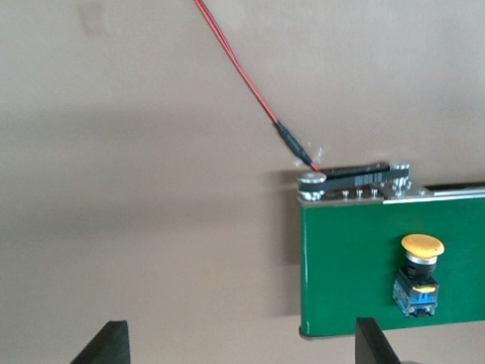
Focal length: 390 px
What lateral offset separates the yellow-capped button at (x=423, y=247) from the gripper's fingertips, in centimeters? Leave out the unit. Positive means right.
Answer: 16.0
how far forward must the claw go to be level with the yellow-capped button at (x=423, y=247)
Report lengths in centimeters. Leave out the unit.
Answer: 20.8
